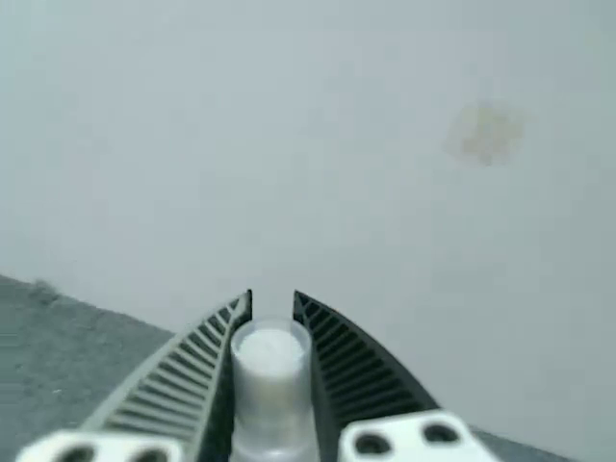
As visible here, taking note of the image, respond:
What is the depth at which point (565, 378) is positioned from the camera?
60.6 centimetres

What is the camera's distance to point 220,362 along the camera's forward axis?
9.6 centimetres

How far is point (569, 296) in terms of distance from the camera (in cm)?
55.9

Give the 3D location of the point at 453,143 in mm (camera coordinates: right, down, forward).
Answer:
(166, -103, 492)

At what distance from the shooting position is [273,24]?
0.459 m

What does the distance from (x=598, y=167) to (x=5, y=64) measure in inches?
26.69

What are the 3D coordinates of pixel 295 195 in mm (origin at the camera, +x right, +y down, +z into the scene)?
(-13, -46, 514)

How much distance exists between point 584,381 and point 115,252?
2.166 feet

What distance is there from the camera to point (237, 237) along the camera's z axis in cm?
53.6

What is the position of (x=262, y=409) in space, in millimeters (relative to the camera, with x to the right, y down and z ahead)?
(-11, 42, 103)

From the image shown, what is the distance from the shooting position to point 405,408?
3.24 inches

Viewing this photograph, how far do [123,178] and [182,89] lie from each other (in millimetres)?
128

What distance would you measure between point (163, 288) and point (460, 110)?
419 millimetres

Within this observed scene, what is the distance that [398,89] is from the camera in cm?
47.4

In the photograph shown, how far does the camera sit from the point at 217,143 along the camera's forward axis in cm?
49.8

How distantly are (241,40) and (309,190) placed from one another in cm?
17.7

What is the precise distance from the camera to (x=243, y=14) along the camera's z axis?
1.499ft

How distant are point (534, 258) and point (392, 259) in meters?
0.176
